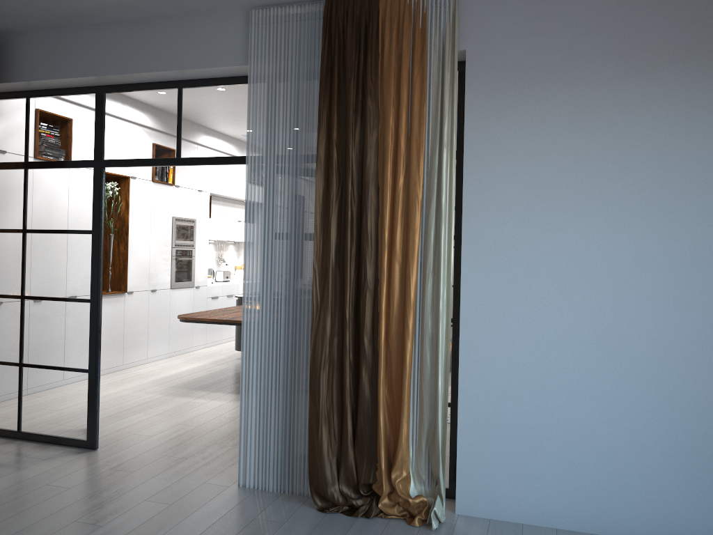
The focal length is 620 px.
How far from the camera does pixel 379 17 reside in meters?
3.68

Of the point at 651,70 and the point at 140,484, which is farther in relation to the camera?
the point at 140,484

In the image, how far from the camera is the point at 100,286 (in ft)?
15.0

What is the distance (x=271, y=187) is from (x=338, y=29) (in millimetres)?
1041

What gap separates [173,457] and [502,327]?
8.44ft

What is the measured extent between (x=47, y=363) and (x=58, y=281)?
2.07 feet

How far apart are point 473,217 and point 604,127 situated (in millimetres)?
857

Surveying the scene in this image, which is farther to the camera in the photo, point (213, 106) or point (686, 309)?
point (213, 106)

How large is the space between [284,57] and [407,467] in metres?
2.59

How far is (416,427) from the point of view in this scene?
11.8ft

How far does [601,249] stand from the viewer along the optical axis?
3.37m

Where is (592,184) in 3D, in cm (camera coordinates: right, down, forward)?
(130, -36, 339)

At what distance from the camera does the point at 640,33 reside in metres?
3.33

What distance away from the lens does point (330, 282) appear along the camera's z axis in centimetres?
364

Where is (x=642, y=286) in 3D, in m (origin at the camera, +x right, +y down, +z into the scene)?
(1.53, 0.19, 3.31)

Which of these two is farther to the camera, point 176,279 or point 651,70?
point 176,279

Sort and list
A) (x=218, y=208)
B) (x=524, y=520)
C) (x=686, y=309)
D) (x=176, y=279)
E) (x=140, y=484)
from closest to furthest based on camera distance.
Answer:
1. (x=686, y=309)
2. (x=524, y=520)
3. (x=140, y=484)
4. (x=176, y=279)
5. (x=218, y=208)

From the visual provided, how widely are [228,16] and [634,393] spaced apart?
11.0 ft

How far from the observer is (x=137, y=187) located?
25.7 feet

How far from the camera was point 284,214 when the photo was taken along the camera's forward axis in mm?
3860

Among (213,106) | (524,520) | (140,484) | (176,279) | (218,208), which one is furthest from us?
(218,208)

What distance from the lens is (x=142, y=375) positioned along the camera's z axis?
729 centimetres

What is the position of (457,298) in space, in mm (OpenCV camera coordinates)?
(625, 291, 3805)
